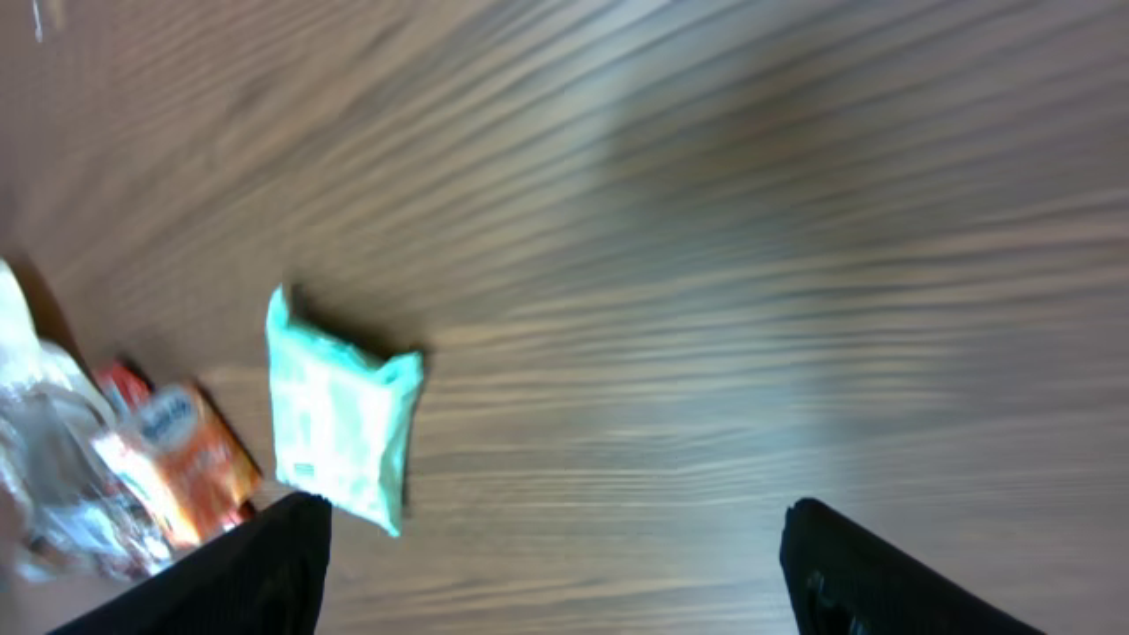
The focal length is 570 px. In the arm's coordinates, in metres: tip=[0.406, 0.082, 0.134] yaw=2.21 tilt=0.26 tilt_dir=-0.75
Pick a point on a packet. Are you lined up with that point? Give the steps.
Packet: pixel (173, 455)
Going straight down, the gripper lands at: (654, 243)
Gap right in the image ≈ -0.240 m
Gap up in the image ≈ -0.129 m
Image right, in the arm's axes = (cos(yaw), sin(yaw)) = (cos(2.21), sin(2.21)) = (-0.597, 0.803)
Image up, in the arm's axes = (-sin(yaw), cos(yaw)) = (-0.803, -0.597)
Move = gap right × image right + gap up × image up = -0.240 × (-0.597, 0.803) + (-0.129) × (-0.803, -0.597) = (0.247, -0.116) m
Goal = tip + move = (0.406, 0.082) + (0.247, -0.116) = (0.653, -0.034) m
Length of the move = √(0.247² + (-0.116)²) = 0.273 m
Lined up (within 0.02 m)? 0.273 ≥ 0.02, so no
